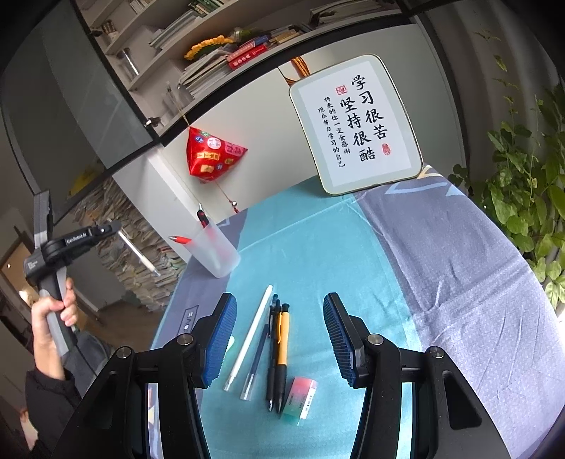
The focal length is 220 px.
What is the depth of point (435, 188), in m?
0.259
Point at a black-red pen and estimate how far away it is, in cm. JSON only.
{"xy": [202, 216], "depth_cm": 34.1}
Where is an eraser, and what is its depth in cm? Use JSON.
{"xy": [300, 397], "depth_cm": 15.6}
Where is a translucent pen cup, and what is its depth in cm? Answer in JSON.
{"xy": [215, 251], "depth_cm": 36.5}
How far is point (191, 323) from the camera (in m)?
0.332
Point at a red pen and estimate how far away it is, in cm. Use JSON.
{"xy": [180, 240], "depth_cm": 34.7}
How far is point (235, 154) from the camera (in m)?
0.641
